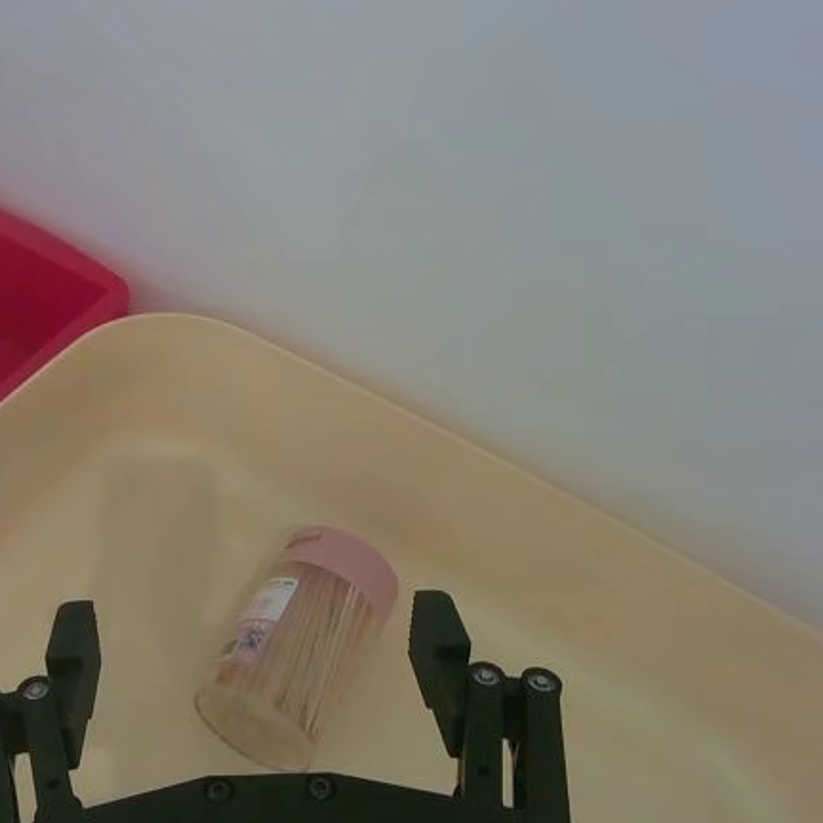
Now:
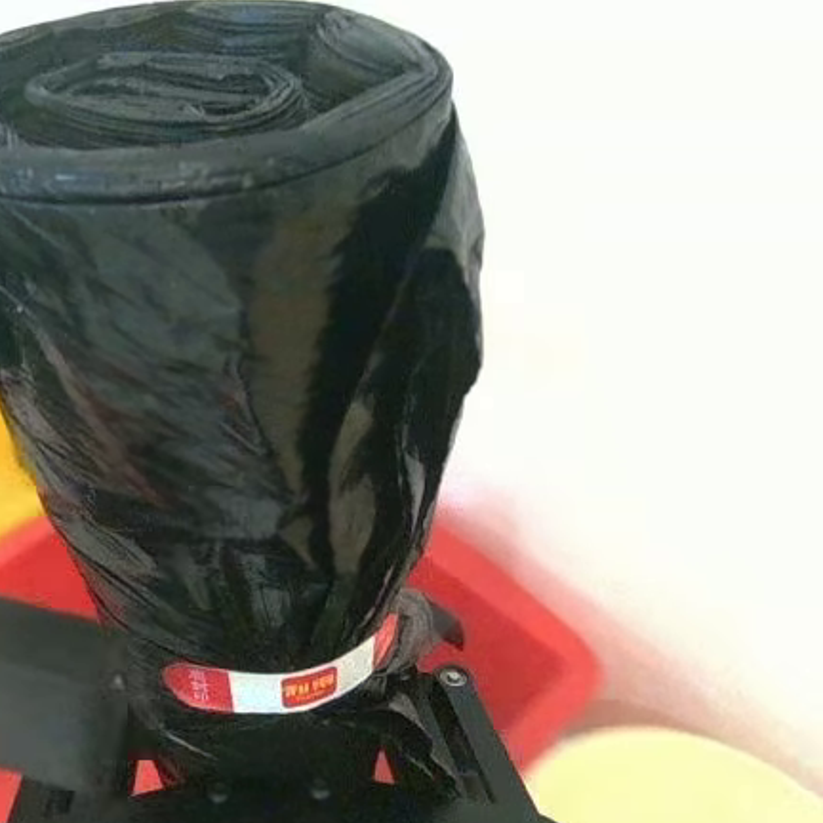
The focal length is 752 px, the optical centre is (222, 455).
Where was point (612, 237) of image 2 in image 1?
out of view
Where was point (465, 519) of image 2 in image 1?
[46, 210]
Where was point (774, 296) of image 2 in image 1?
out of view
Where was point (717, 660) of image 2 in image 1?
[214, 270]
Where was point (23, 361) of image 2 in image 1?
out of view
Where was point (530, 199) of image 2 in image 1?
out of view
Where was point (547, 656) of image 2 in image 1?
[103, 286]
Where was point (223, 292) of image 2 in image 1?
out of view
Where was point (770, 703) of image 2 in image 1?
[246, 292]
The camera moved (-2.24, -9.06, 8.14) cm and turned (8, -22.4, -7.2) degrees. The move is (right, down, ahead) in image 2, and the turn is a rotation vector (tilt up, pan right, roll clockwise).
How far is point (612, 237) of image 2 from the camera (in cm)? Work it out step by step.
Match in image 1: out of view, so can't triangulate
Depth ≈ 19.5 cm
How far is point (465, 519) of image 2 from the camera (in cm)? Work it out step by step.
Match in image 1: (46, 210)
Lens distortion: small
With the camera's turn undone = (46, 210) rotated by (-8, 22.4, 7.2) degrees = (369, 323)
Parallax in y = 323 − 519 = -196 px
Pixels from centre = 323 − 455 = -132 px
Depth = (focal length × move down − pixels from centre × move ahead) / parallax = (752 × (-9.06) − (-132) × 8.14) / (-196) = (-6813.12 − (-1074.48)) / (-196) = -5738.64 / (-196) = 29.3 cm
